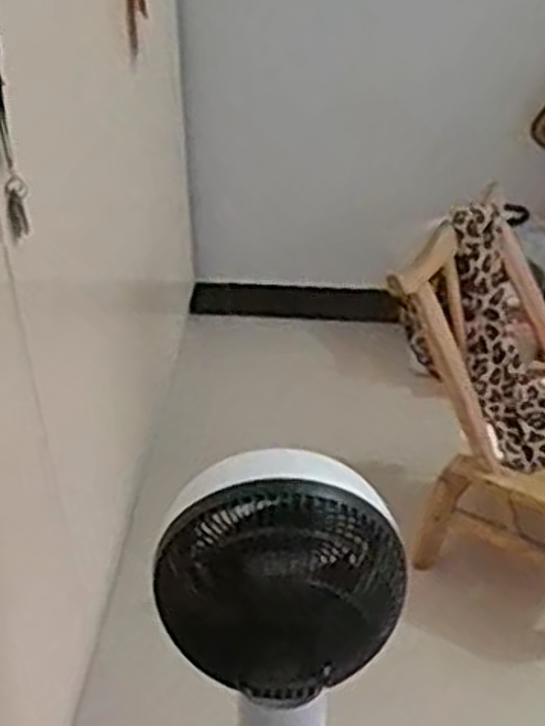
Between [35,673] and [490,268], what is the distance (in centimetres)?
99.5

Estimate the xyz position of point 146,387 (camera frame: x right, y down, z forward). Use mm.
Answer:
(-274, 54, 2074)

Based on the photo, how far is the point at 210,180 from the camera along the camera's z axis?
2312 millimetres

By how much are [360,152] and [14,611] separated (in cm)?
143.4

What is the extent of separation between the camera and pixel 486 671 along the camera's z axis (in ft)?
5.42

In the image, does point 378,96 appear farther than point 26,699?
Yes

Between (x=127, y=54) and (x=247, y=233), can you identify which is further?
(x=247, y=233)

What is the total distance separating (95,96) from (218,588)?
1.11 m

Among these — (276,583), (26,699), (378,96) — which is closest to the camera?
(276,583)

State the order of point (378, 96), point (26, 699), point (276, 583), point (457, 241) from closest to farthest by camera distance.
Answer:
1. point (276, 583)
2. point (26, 699)
3. point (457, 241)
4. point (378, 96)

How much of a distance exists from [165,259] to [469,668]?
3.918 ft

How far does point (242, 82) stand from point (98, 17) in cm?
72.0

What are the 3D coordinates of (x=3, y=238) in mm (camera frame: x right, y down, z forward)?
(-315, -145, 1125)

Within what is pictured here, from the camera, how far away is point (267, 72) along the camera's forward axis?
2.27 m

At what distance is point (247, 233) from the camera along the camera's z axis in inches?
93.78

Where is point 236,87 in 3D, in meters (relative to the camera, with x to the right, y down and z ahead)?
(-0.086, -0.636, 2.298)

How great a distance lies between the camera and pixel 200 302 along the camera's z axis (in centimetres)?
244.2

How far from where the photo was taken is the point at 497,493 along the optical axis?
159.8cm

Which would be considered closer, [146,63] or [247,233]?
[146,63]

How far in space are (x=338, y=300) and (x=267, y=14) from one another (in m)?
0.68

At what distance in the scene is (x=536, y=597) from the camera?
65.88 inches

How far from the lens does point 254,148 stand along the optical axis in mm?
2294

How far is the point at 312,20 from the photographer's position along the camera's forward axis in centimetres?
226.2
